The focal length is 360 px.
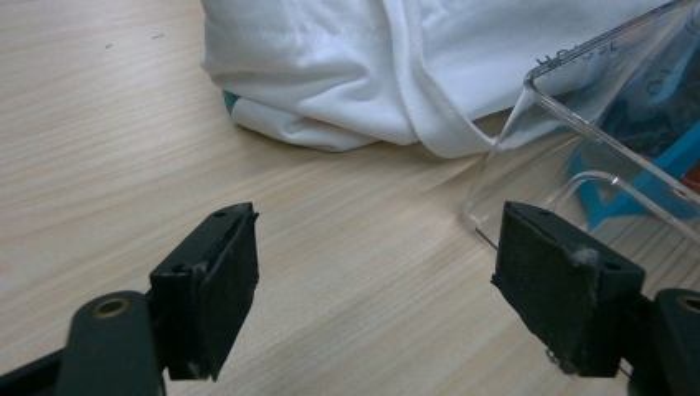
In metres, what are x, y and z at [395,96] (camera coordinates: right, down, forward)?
(0.023, -0.052, 0.184)

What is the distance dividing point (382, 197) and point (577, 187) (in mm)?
86

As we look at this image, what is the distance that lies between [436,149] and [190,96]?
0.153m

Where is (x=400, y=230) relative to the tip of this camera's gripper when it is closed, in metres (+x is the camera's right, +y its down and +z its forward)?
(0.015, 0.008, 0.060)

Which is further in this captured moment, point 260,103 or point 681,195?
point 260,103

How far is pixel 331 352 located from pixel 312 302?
0.069ft

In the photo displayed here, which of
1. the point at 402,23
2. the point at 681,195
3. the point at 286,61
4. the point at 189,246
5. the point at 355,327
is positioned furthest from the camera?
the point at 402,23

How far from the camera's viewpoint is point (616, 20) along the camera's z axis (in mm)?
205

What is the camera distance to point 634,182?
0.109 metres

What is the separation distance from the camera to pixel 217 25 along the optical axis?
0.166 meters

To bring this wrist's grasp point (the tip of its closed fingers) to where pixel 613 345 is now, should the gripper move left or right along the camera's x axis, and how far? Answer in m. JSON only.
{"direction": "right", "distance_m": 0.040}

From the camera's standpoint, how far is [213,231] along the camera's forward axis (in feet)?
0.270

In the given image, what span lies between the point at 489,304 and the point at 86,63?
280 millimetres

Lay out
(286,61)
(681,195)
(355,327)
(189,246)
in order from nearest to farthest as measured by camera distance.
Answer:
(189,246) < (681,195) < (355,327) < (286,61)

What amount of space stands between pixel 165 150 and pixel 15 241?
74mm

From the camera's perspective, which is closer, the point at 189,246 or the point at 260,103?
the point at 189,246

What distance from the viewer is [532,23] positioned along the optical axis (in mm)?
199

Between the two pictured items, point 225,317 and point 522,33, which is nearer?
point 225,317

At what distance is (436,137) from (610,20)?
0.430ft

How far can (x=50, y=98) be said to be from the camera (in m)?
0.209

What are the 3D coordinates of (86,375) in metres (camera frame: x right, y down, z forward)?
(-0.037, 0.025, 0.050)

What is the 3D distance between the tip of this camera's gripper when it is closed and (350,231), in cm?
5.8

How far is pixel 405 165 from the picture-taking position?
0.200m

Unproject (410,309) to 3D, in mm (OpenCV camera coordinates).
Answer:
(25, 47, 150)

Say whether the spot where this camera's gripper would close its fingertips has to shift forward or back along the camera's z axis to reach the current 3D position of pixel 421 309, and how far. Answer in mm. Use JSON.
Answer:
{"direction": "forward", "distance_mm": 37}

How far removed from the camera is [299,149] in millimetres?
200

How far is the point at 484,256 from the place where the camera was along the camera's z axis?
16.9 centimetres
